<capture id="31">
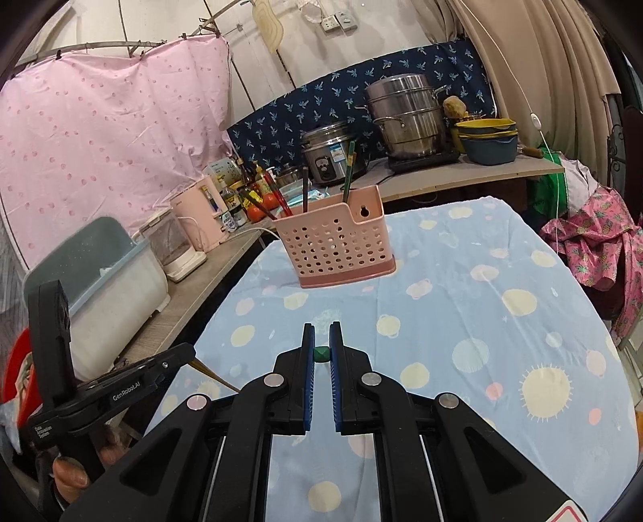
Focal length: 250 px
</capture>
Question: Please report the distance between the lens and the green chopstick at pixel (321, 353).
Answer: 11.4 centimetres

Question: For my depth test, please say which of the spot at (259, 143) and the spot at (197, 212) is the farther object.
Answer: The spot at (259, 143)

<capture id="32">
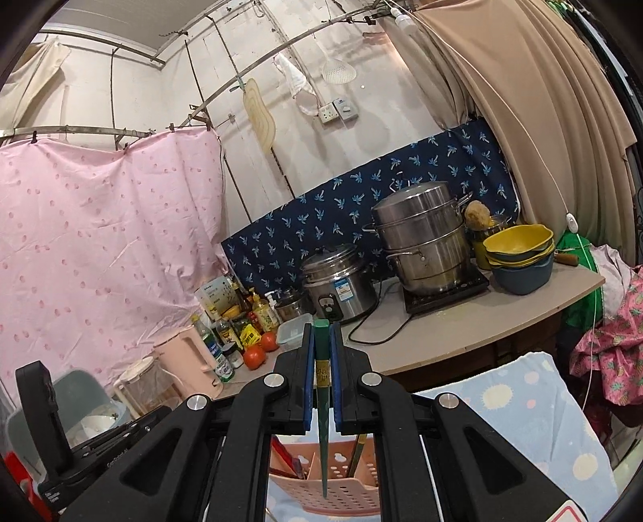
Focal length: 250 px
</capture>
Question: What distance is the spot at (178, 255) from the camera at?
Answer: 98.6 centimetres

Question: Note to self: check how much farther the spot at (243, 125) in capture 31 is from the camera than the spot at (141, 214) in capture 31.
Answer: 46.5 centimetres

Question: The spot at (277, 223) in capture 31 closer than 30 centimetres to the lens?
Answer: No

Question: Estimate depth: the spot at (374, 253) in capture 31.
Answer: 41.4 centimetres

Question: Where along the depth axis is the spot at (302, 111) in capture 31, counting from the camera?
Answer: 109.0 centimetres

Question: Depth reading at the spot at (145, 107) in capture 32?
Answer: 100.2 centimetres

